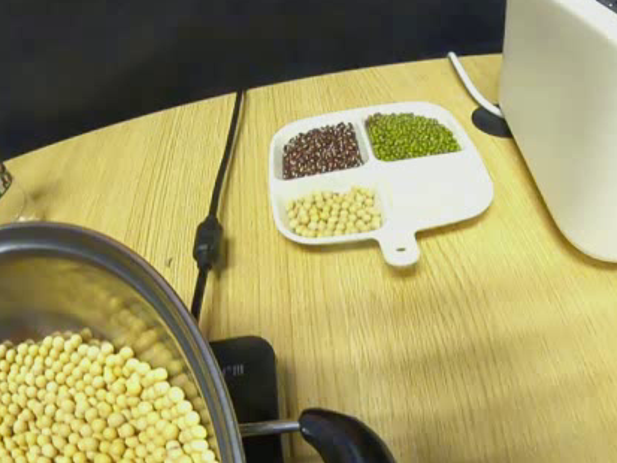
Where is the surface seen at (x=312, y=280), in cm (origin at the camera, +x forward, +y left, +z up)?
(29.5, -0.3, -3.4)

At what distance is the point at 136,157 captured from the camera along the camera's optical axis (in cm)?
45.7

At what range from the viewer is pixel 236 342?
0.723ft

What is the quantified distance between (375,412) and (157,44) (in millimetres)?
548

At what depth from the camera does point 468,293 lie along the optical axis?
264mm

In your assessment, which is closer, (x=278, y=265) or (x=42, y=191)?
(x=278, y=265)

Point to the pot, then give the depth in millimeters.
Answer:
(15, 274), 192 millimeters

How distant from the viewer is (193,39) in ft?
1.791

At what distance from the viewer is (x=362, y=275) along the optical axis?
11.43 inches

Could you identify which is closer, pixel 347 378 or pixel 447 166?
pixel 347 378

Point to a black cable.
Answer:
[215,191]

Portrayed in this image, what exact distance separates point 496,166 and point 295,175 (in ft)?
0.501

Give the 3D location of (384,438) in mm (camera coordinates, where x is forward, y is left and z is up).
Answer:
(205, -37, -111)

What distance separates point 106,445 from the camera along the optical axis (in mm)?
170

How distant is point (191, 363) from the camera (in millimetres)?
127

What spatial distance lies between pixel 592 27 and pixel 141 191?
1.220ft

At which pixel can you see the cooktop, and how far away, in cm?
[253,371], 20.8 cm

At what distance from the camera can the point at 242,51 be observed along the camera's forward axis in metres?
0.561

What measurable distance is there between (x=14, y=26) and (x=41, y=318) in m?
0.521
